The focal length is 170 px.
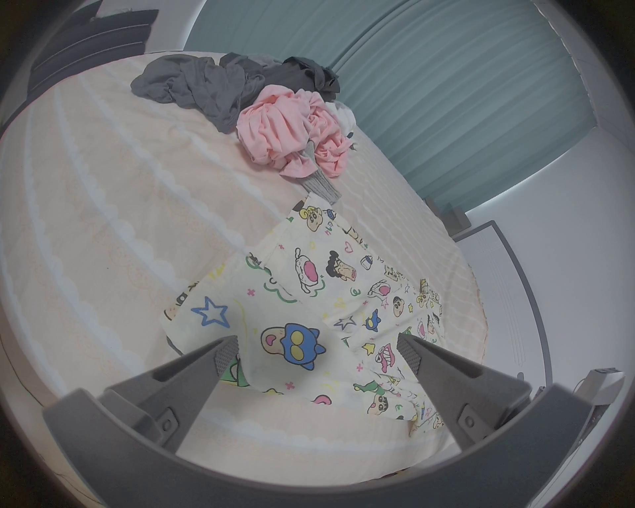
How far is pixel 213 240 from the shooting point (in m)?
0.167

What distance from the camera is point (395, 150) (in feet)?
4.000

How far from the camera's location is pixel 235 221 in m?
0.194

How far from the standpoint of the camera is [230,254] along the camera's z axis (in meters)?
0.175

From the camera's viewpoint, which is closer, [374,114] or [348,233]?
[348,233]

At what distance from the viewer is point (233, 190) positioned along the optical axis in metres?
0.209

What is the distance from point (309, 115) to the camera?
0.254 meters

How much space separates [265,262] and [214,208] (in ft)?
0.294

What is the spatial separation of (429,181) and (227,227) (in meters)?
1.703

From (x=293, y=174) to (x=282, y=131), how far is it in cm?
7.4

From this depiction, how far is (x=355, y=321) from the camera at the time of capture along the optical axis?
21.8cm

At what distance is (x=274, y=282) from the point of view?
0.181 m

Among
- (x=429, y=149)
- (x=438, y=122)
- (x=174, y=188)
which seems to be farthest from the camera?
(x=429, y=149)

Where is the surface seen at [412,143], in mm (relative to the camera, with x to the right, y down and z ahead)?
(773, -902, 1135)

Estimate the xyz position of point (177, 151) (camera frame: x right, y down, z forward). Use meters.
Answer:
(-0.190, -0.139, 0.169)

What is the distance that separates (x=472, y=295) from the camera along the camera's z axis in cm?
66.2

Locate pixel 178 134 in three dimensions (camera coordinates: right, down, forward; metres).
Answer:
(-0.206, -0.177, 0.175)

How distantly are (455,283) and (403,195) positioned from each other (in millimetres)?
512

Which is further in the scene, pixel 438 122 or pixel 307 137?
pixel 438 122

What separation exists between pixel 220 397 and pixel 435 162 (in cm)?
177.3

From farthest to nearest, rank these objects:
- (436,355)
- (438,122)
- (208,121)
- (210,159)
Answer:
1. (438,122)
2. (208,121)
3. (210,159)
4. (436,355)

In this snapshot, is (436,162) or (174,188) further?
(436,162)

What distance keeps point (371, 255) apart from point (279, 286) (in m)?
0.216
